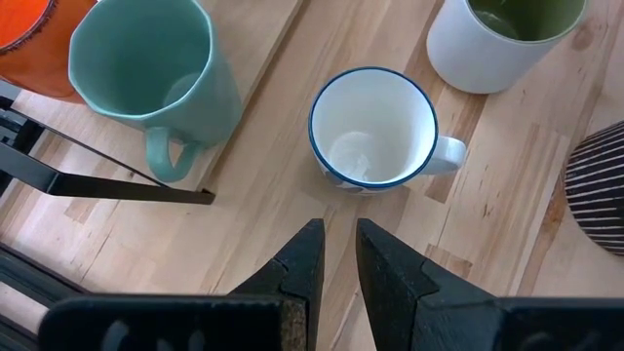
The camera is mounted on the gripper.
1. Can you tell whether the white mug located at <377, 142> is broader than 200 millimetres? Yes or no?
No.
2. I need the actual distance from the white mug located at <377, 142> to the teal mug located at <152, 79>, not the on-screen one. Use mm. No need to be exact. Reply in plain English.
Best guess: 206 millimetres.
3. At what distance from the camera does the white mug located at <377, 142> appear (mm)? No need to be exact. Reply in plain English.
Roughly 312 millimetres.
